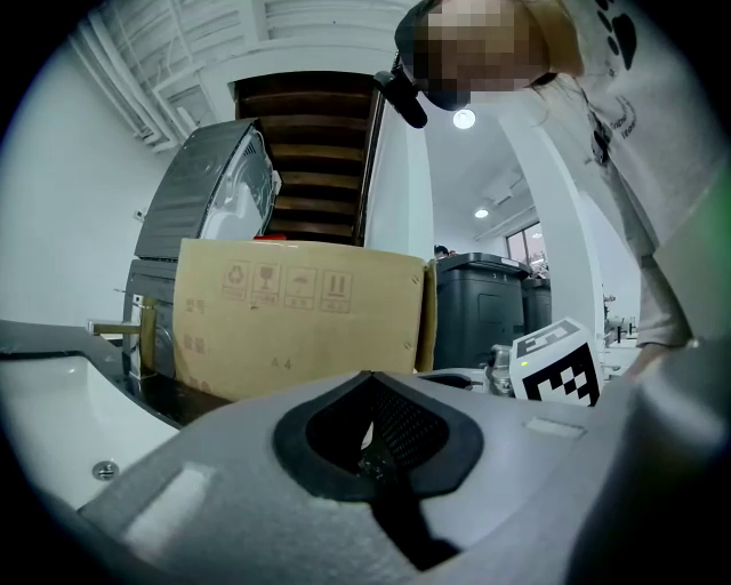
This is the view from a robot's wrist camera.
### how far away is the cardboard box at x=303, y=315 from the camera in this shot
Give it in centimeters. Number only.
27.1

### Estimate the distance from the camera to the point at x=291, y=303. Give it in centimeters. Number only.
26.8

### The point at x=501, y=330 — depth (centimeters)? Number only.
63.9

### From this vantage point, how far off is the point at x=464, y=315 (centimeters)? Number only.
65.7

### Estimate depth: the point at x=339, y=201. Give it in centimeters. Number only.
169.9

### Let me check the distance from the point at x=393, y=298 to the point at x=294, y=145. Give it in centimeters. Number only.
179.1

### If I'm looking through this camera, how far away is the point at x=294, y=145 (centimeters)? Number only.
124.3

